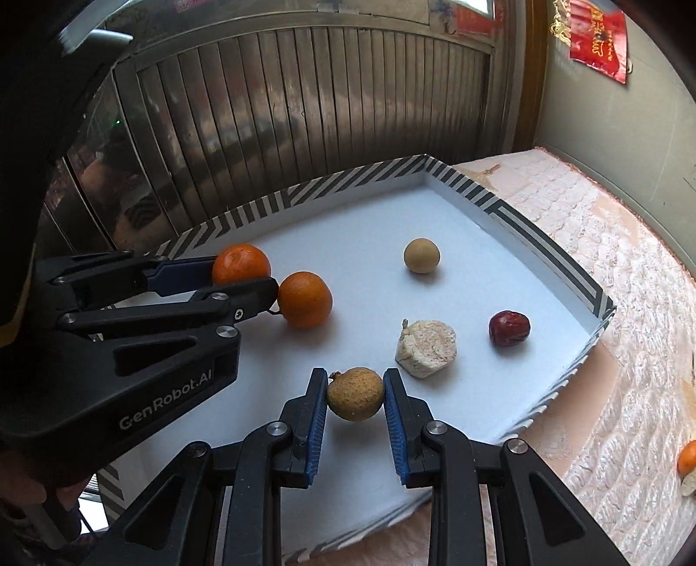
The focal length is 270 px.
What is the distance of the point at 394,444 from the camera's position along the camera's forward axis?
3.44 inches

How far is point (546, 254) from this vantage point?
0.525 feet

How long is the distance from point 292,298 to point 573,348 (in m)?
0.190

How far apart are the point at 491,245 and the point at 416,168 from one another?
0.365 feet

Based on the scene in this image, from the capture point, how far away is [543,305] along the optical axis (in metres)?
0.160

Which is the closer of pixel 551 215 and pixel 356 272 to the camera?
pixel 356 272

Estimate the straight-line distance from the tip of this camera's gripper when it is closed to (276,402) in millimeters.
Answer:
44

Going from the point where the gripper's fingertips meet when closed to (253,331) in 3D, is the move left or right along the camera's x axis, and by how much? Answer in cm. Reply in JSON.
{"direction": "left", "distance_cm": 6.3}

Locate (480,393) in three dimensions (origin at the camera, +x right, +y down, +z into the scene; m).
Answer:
(0.072, 0.046, 0.130)

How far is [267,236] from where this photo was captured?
0.220m

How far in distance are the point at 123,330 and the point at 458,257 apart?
208 mm

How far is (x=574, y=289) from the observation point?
144mm

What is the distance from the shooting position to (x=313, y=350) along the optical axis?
0.154 metres

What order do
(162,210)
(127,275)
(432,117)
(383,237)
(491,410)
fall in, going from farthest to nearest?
1. (432,117)
2. (162,210)
3. (383,237)
4. (491,410)
5. (127,275)

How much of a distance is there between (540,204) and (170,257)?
0.400 metres

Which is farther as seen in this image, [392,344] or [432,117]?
[432,117]

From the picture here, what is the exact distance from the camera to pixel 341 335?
0.159 meters

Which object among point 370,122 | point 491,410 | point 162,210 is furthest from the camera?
point 370,122

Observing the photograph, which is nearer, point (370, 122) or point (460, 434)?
point (460, 434)

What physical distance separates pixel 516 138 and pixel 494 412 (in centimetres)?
71.4

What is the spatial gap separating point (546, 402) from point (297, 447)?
10.5 centimetres

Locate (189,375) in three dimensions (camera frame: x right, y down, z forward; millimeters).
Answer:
(-43, 18, 61)

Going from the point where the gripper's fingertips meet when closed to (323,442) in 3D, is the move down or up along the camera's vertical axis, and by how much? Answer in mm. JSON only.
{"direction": "down", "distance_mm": 30}

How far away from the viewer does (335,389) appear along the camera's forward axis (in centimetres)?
11.0

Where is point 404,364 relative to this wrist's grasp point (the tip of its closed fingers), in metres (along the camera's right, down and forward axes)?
(0.028, -0.007, 0.010)

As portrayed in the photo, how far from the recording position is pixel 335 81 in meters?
0.250

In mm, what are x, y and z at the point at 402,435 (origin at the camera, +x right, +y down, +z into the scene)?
(17, 40, 78)
